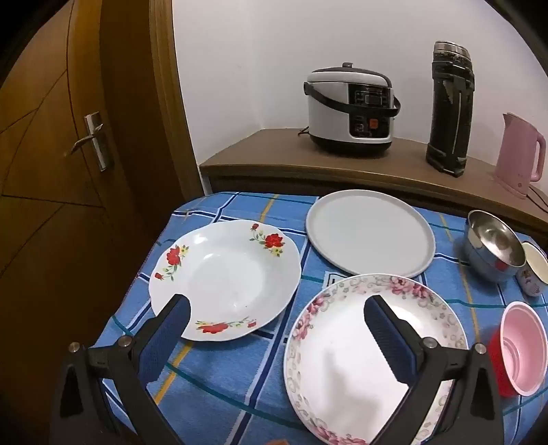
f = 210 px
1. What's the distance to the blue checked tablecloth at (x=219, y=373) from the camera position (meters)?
Approximately 0.158 meters.
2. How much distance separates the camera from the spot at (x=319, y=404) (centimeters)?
Approximately 12.6 centimeters.
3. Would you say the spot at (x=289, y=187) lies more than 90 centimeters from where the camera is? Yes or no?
No.
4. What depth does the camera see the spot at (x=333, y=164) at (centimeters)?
Approximately 39.2 centimeters.
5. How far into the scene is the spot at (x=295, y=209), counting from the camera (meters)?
Approximately 0.348 meters.
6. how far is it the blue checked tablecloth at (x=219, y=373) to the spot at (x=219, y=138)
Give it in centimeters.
Approximately 54.0 centimeters.
